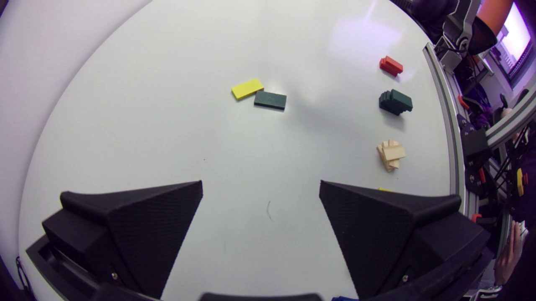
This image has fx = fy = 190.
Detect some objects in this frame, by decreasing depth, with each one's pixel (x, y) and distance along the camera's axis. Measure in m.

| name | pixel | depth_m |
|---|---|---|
| yellow domino block | [240, 91] | 0.257 |
| dark green domino block | [262, 98] | 0.254 |
| dark green domino block | [393, 102] | 0.235 |
| dark green domino block | [397, 95] | 0.231 |
| light wooden block | [393, 152] | 0.210 |

